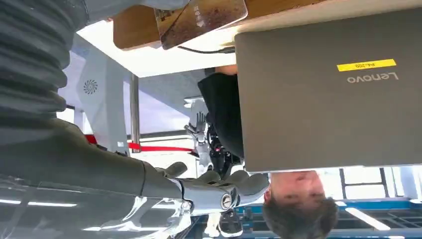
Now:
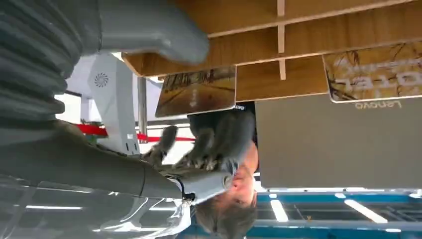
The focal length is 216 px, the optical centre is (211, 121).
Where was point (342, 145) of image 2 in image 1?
[340, 119]
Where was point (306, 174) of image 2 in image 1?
[302, 152]
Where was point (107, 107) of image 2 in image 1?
[96, 114]
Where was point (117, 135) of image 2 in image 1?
[107, 143]
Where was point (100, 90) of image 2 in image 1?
[89, 97]
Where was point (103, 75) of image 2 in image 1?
[92, 82]
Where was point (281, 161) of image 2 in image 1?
[273, 140]
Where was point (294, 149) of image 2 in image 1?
[287, 126]
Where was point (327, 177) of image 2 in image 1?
[326, 154]
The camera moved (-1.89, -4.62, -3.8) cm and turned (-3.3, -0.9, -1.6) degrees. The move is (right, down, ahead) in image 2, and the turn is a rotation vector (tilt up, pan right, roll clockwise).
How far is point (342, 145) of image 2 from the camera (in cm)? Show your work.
Same point in image 1: (340, 119)
Lens distortion: small
Corrected for the turn = (340, 119) rotated by (3.3, 0.9, 1.6) degrees = (345, 110)
Parallax in y = 110 − 145 = -35 px
Pixels from centre = 110 − 121 = -11 px
Depth = (focal length × move down − pixels from centre × move ahead) ÷ parallax = (216 × (-4.62) − (-11) × (-3.8)) ÷ (-35) = (-997.92 − 41.8) ÷ (-35) = -1039.72 ÷ (-35) = 29.7 cm
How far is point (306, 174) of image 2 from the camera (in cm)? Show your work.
Same point in image 1: (302, 152)
Lens distortion: small
Corrected for the turn = (302, 152) rotated by (3.3, 0.9, 1.6) degrees = (305, 142)
Parallax in y = 142 − 174 = -32 px
Pixels from centre = 142 − 121 = 21 px
Depth = (focal length × move down − pixels from centre × move ahead) ÷ parallax = (216 × (-4.62) − 21 × (-3.8)) ÷ (-32) = (-997.92 − (-79.8)) ÷ (-32) = -918.12 ÷ (-32) = 28.7 cm
